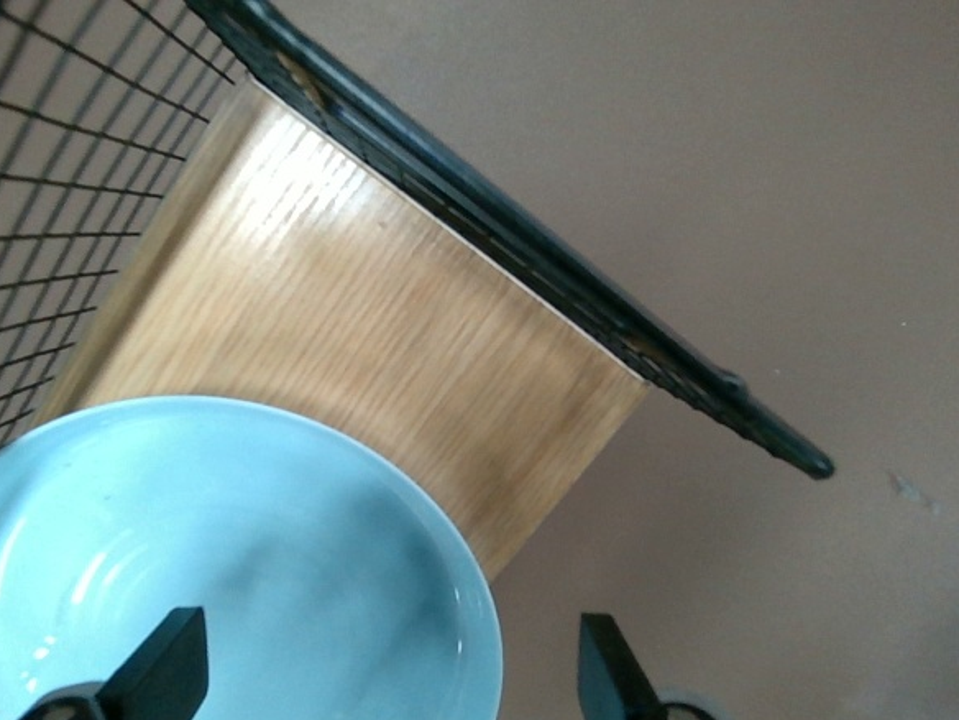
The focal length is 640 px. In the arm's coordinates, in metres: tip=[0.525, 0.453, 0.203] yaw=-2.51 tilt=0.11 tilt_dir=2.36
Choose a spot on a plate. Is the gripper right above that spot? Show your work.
Plate: pixel (355, 645)
Going straight down, the gripper lands at: (403, 555)
Offset right in the image ≈ -0.018 m
Offset up in the image ≈ -0.034 m
Image right, in the arm's axes = (cos(yaw), sin(yaw)) = (cos(-2.51), sin(-2.51)) = (-0.807, -0.590)
Image up, in the arm's axes = (-sin(yaw), cos(yaw)) = (0.590, -0.807)
Move = offset right × image right + offset up × image up = -0.018 × (-0.807, -0.590) + (-0.034) × (0.590, -0.807) = (-0.006, 0.038) m
Goal = tip + move = (0.525, 0.453) + (-0.006, 0.038) = (0.519, 0.491) m
Distance to move = √((-0.006)² + 0.038²) = 0.038 m
Lined up (within 0.02 m)? 0.038 ≥ 0.02, so no
